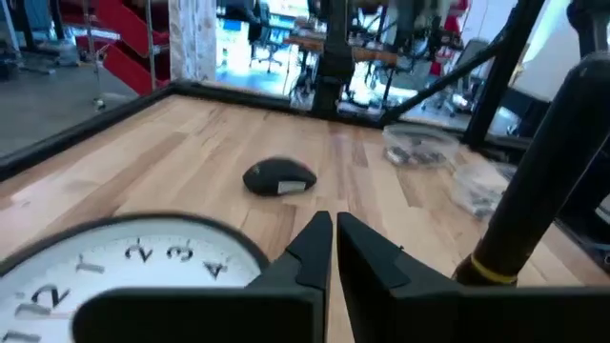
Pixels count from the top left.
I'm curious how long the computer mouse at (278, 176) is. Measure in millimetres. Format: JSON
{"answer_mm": 105}
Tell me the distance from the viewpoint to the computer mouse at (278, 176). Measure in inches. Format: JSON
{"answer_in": 16.6}
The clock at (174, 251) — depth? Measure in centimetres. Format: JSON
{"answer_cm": 27.8}
